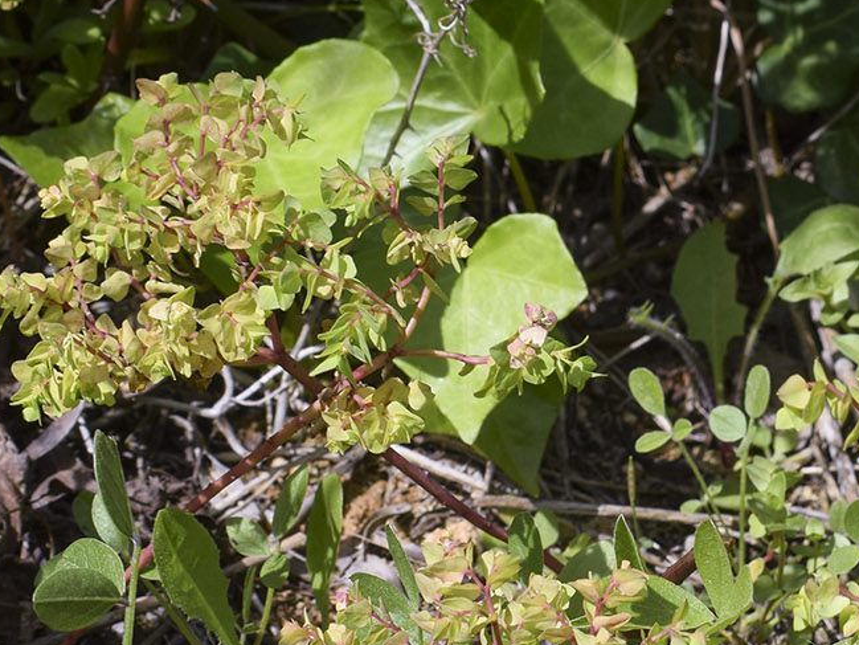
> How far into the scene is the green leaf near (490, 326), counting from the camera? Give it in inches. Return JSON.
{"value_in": 19.0}
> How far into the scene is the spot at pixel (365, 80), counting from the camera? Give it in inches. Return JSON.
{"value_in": 19.6}
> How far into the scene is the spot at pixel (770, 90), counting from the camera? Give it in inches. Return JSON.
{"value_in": 22.2}
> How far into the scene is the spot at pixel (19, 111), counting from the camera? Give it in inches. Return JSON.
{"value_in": 21.3}
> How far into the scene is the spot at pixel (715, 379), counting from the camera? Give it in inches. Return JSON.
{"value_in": 20.8}
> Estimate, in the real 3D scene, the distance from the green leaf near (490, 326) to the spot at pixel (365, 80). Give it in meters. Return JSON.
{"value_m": 0.072}
